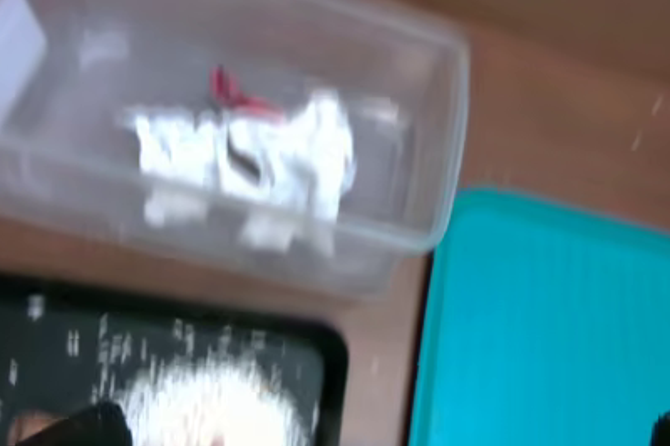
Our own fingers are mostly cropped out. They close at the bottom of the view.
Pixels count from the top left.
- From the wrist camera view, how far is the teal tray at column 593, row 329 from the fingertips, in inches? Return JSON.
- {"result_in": 16}
